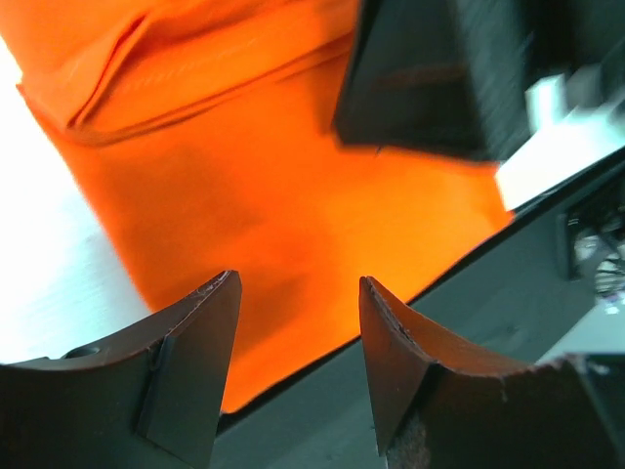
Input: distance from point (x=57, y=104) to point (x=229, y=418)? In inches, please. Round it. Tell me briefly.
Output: About 6 inches, straight-line.
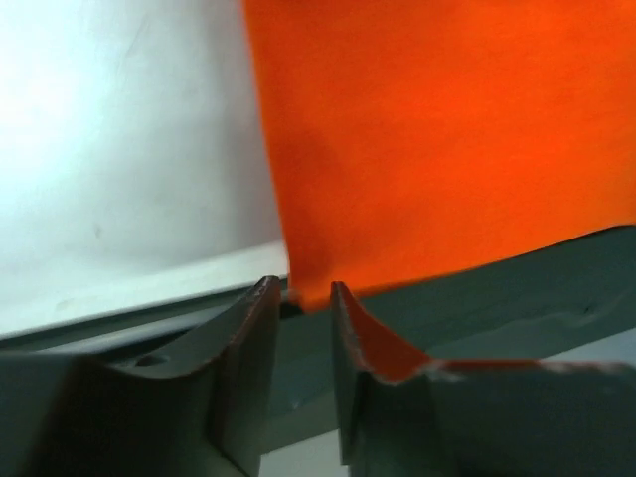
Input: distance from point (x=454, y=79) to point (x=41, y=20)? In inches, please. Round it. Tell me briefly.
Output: About 5 inches, straight-line.
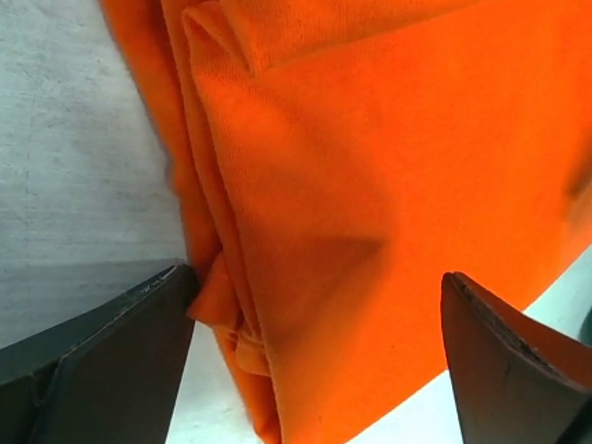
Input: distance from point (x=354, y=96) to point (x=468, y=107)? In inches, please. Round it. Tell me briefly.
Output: About 2 inches, straight-line.
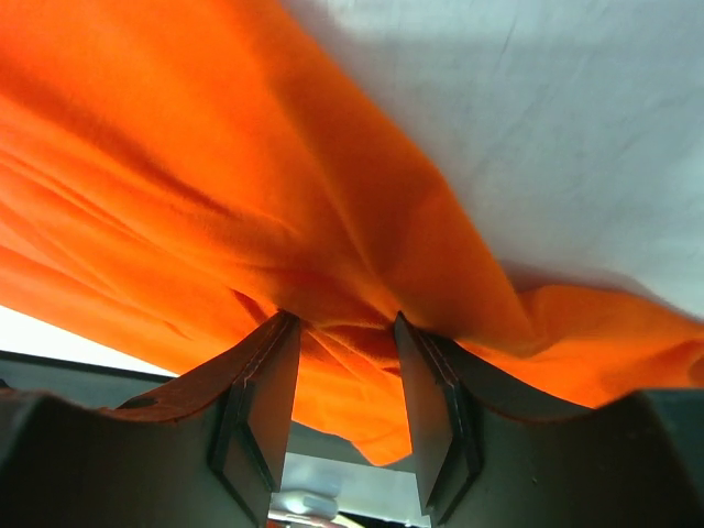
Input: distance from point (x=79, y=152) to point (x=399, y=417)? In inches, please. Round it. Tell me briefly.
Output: About 6 inches, straight-line.
